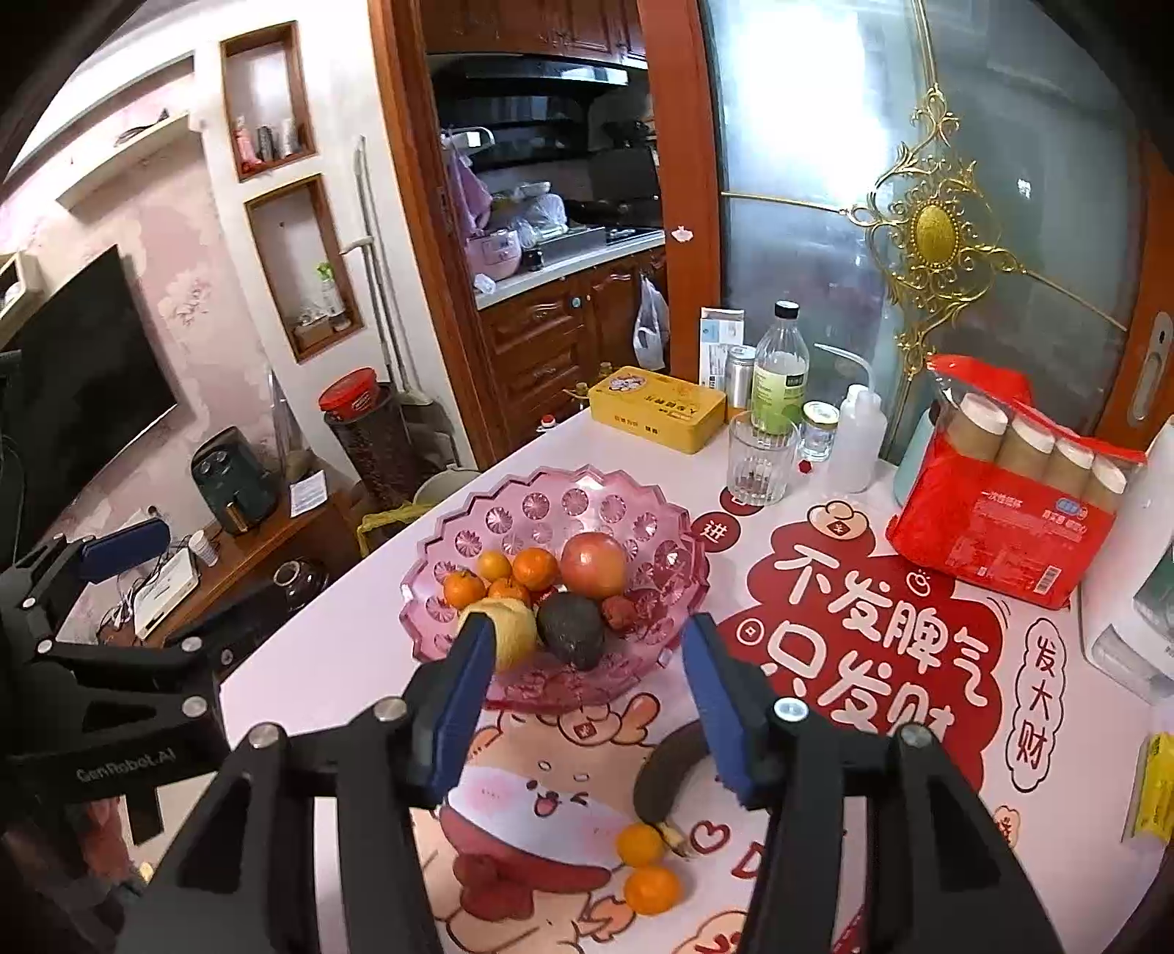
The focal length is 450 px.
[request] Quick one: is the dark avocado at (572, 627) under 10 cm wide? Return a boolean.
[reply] True
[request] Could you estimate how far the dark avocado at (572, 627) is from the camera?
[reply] 35.5 cm
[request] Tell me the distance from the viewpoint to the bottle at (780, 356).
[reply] 50.4 cm
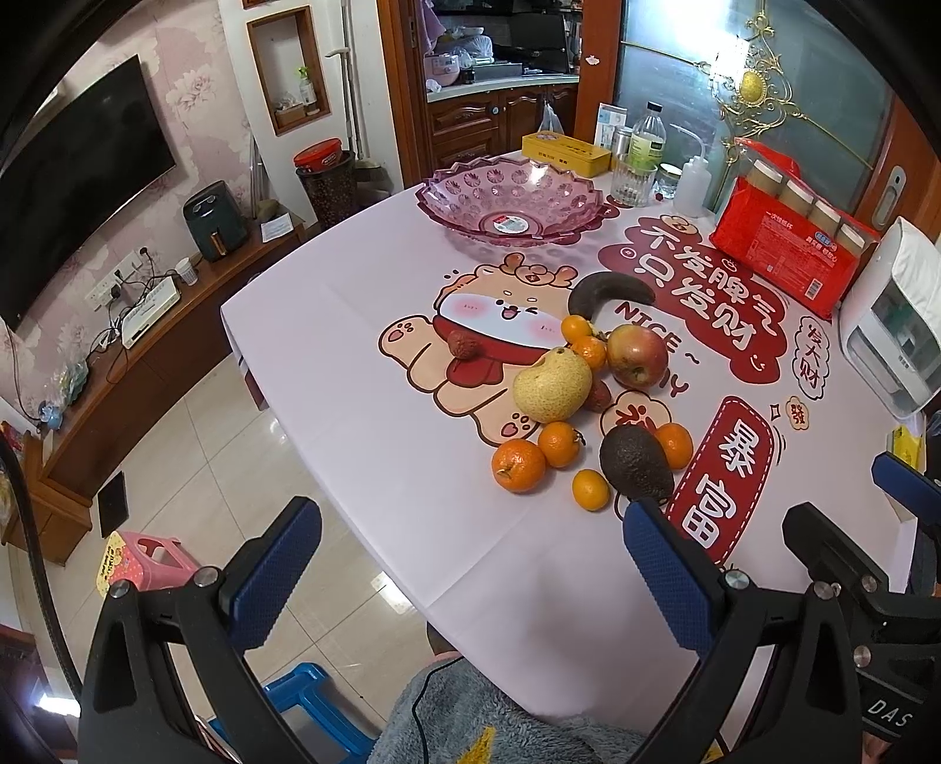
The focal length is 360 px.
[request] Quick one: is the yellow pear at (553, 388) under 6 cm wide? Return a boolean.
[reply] False
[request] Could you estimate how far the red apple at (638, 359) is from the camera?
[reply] 31.7 cm
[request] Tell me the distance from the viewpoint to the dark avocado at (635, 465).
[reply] 27.0 cm
